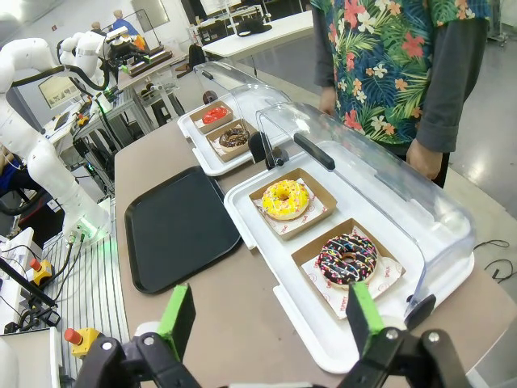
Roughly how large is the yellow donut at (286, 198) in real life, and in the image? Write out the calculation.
True size: about 9.2 cm
Edges: (262, 200), (308, 200)
Size in the image = 308 - 262 = 46 px
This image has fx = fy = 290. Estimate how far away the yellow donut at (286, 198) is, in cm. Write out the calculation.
Distance = focal length * true size / size in the image = 290 * 9.2 / 46 = 58.0 cm
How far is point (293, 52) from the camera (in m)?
3.860
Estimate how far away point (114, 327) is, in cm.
68.2
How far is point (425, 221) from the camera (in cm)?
29.7
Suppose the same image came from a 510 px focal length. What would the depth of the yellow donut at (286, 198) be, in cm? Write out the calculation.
Distance = focal length * true size / size in the image = 510 * 9.2 / 46 = 102.0 cm
